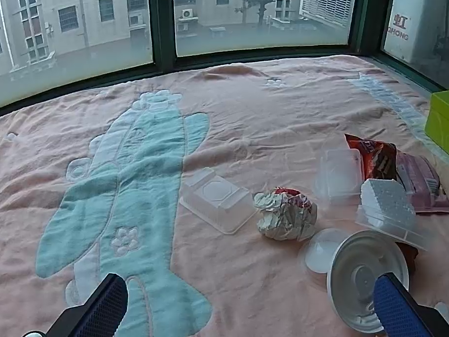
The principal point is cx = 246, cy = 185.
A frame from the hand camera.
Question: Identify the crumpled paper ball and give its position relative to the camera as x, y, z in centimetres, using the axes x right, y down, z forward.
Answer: [3.9, 2.2, 30.4]

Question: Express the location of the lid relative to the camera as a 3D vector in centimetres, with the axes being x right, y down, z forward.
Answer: [11.3, 8.4, 26.2]

